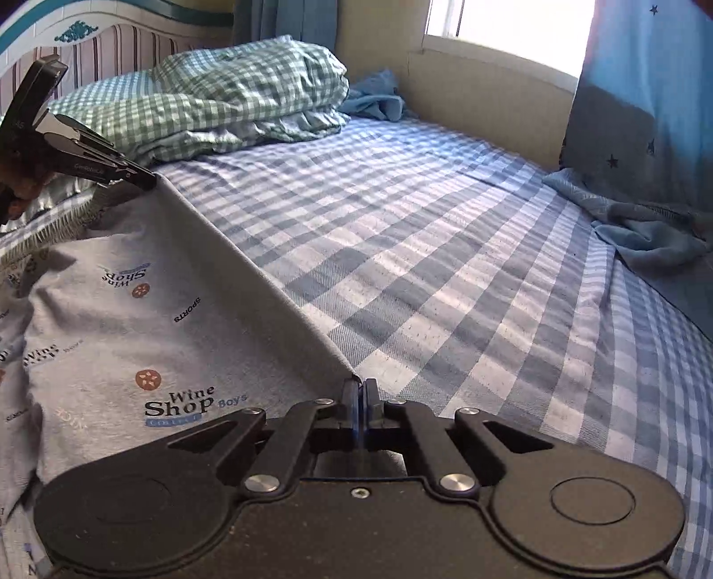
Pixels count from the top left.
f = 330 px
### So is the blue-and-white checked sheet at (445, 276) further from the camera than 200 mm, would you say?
yes

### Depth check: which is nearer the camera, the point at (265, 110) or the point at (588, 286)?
point at (588, 286)

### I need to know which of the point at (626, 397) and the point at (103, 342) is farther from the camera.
point at (626, 397)

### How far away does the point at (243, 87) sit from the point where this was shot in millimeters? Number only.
455

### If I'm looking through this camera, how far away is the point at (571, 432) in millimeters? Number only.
189

